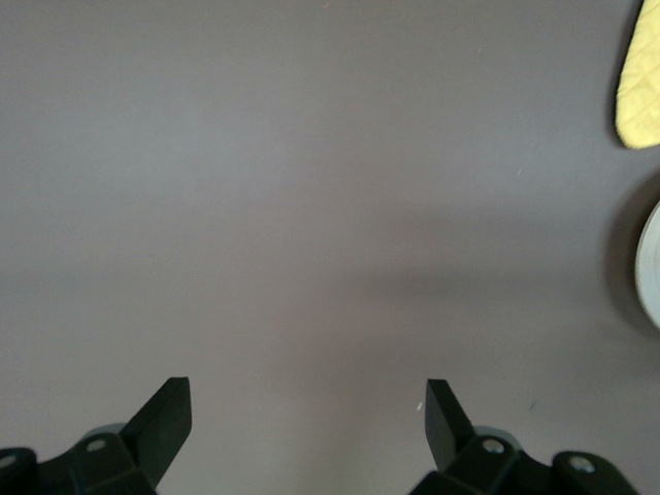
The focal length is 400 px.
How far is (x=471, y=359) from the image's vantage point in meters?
0.63

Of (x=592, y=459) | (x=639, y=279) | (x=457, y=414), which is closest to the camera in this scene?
(x=592, y=459)

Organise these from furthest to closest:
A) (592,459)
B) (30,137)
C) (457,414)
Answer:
1. (30,137)
2. (457,414)
3. (592,459)

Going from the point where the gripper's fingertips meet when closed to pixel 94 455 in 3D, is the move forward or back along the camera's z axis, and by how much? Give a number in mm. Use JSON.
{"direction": "back", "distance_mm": 64}

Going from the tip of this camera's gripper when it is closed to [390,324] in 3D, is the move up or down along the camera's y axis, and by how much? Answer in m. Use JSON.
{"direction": "down", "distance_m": 0.048}

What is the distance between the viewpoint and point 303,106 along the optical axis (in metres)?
0.55

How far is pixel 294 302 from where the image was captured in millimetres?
600

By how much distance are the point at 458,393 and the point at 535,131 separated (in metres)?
0.41

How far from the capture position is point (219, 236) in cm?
57.9

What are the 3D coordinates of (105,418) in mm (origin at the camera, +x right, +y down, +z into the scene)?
(-355, 260, 619)

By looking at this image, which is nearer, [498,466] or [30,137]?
[498,466]

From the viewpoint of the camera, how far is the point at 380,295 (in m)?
0.60

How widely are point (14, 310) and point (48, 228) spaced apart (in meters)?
0.14

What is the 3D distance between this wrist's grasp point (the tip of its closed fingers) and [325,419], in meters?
0.51

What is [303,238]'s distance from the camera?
584 mm

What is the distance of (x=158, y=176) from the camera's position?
1.844 ft

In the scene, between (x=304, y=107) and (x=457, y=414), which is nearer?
(x=457, y=414)

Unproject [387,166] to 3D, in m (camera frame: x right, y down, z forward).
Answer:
(0.077, -0.122, 0.571)

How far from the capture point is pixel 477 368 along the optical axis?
0.63 metres

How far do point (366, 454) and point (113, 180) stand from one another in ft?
1.87

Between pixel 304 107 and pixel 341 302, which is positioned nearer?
pixel 304 107

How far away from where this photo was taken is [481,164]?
57.7 cm

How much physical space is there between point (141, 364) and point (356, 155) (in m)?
0.45

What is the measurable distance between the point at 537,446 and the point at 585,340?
193mm

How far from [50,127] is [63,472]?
1.950 feet

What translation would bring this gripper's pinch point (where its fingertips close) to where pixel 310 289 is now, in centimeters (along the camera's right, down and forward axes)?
(-2.3, -0.7, 43.3)

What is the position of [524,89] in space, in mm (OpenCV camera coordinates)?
(271, -231, 563)
